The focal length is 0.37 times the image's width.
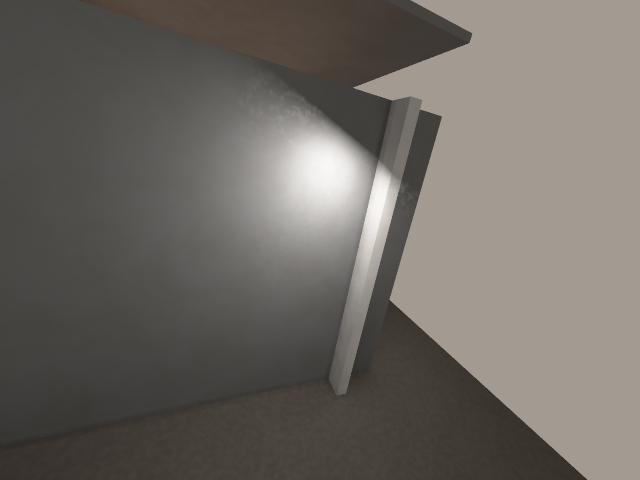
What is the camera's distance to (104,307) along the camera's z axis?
1.586m

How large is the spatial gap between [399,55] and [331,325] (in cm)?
251.9

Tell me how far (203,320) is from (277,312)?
0.556 meters

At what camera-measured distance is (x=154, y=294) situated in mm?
1671

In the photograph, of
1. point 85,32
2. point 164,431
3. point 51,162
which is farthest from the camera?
point 164,431

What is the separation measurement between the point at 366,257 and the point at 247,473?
1737 mm

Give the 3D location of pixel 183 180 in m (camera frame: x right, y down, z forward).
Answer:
(-0.818, -0.357, 1.505)

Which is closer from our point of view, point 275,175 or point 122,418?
point 275,175

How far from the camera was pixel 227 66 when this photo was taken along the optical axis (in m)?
1.394

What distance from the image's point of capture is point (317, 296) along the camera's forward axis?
217.5 centimetres

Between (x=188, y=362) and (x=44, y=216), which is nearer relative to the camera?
(x=44, y=216)

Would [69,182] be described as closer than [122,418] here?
Yes

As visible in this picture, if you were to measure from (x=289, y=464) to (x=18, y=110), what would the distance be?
260.5 cm

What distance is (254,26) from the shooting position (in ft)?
7.127

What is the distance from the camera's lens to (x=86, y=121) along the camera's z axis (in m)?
1.261

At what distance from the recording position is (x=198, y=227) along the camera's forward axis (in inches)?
64.06

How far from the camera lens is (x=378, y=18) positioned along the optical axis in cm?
174.2

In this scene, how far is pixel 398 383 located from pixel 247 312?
1.854 m

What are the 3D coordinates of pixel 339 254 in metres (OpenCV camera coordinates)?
(0.164, 0.122, 2.108)

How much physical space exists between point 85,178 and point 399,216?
6.999ft

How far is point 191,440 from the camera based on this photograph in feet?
6.104

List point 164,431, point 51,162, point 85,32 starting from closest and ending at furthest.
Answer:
point 85,32 → point 51,162 → point 164,431

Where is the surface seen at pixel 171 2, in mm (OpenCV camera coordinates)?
(-1193, -1909, 2018)
